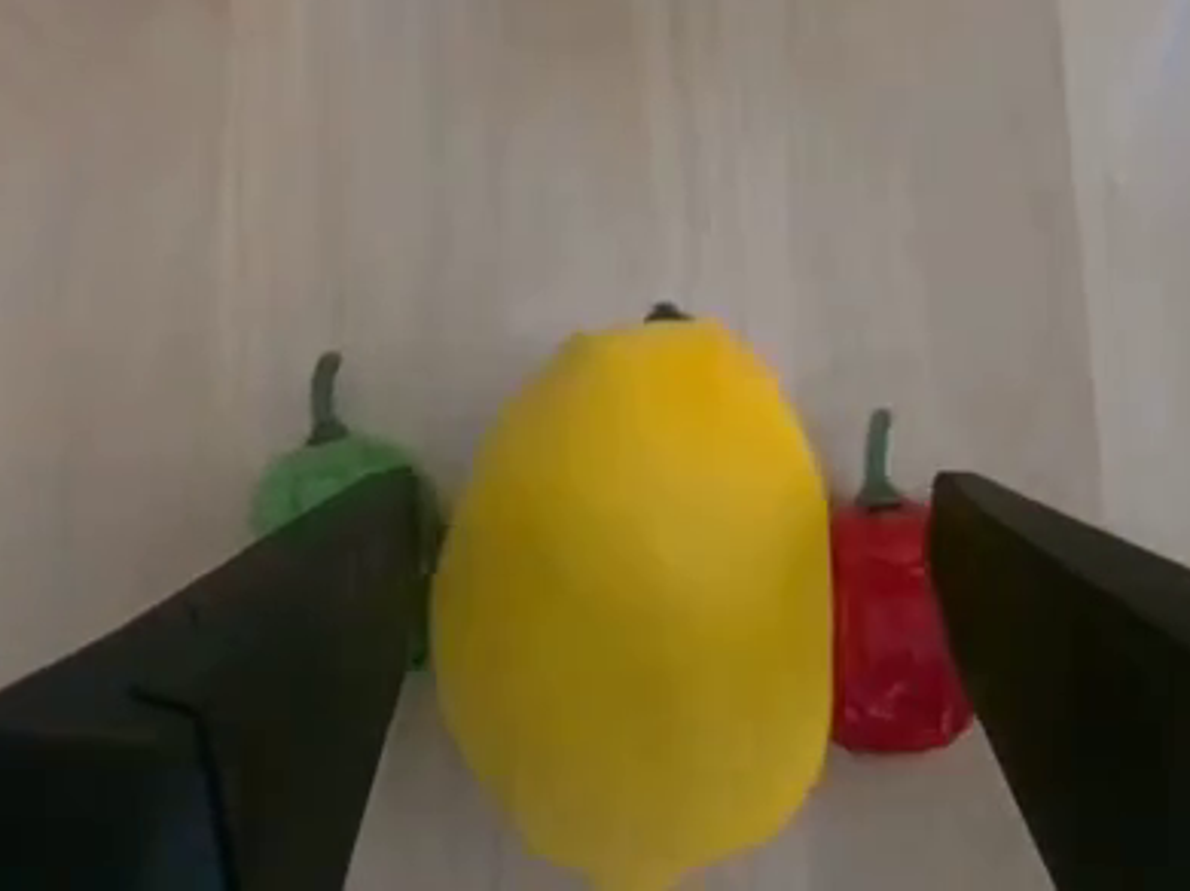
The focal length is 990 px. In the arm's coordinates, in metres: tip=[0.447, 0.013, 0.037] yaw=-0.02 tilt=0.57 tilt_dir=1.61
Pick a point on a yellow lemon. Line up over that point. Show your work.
Yellow lemon: pixel (633, 593)
Spot straight below the gripper: (684, 518)
Offset right in the image ≈ -0.006 m
Offset up in the image ≈ -0.008 m
Image right, in the arm's axes = (cos(yaw), sin(yaw)) = (cos(-0.02), sin(-0.02)) = (1.000, -0.020)
Image up, in the arm's axes = (-sin(yaw), cos(yaw)) = (0.020, 1.000)
Move = offset right · image right + offset up · image up = -0.006 · (1.000, -0.020) + (-0.008) · (0.020, 1.000) = (-0.006, -0.008) m
Target = tip + move = (0.447, 0.013) + (-0.006, -0.008) = (0.441, 0.005) m
Distance to move = √((-0.006)² + (-0.008)²) = 0.010 m
Lined up before the move (within 0.02 m)? 0.010 < 0.02, so yes
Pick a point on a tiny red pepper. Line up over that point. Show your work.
Tiny red pepper: pixel (895, 614)
Spot straight below the gripper: (684, 518)
Offset right in the image ≈ 0.027 m
Offset up in the image ≈ -0.011 m
Image right, in the arm's axes = (cos(yaw), sin(yaw)) = (cos(-0.02), sin(-0.02)) = (1.000, -0.020)
Image up, in the arm's axes = (-sin(yaw), cos(yaw)) = (0.020, 1.000)
Move = offset right · image right + offset up · image up = 0.027 · (1.000, -0.020) + (-0.011) · (0.020, 1.000) = (0.027, -0.012) m
Target = tip + move = (0.447, 0.013) + (0.027, -0.012) = (0.474, 0.001) m
Distance to move = √(0.027² + (-0.012)²) = 0.030 m
Lined up before the move (within 0.02 m)? 0.030 ≥ 0.02, so no
